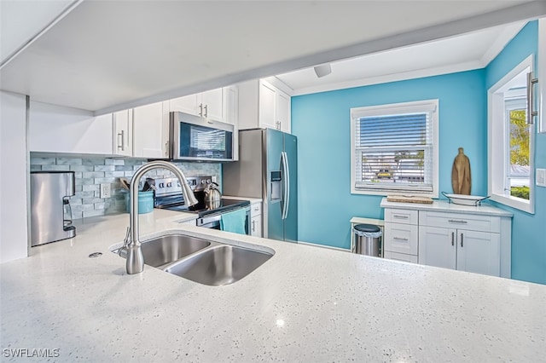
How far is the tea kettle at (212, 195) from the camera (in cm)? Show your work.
Opposite edges: (212, 181), (214, 209)
Physical size ≈ 30.5 cm
Size in pixels = √((214 - 212)² + (209 - 181)²) = 28 px
Focal length ≈ 230 px
Distance from the camera = focal length · physical size / size in pixels = 230 · 30.5 / 28 = 250.5 cm
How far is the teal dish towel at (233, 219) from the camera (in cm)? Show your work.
Opposite edges: (219, 221), (246, 221)
Physical size ≈ 26.1 cm
Size in pixels = 246 - 219 = 27 px
Distance from the camera = focal length · physical size / size in pixels = 230 · 26.1 / 27 = 222.3 cm
